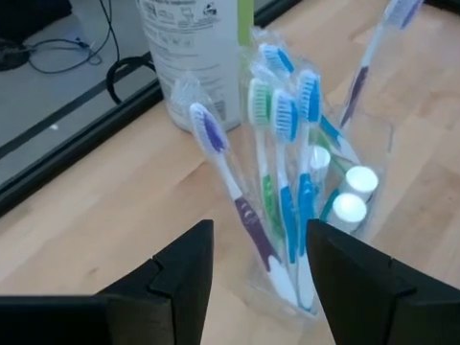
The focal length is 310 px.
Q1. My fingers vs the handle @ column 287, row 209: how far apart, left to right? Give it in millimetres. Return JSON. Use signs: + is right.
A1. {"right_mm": 29}

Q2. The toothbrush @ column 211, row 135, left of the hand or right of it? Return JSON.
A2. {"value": "left"}

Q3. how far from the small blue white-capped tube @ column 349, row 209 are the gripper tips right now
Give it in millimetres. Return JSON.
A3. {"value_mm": 122}

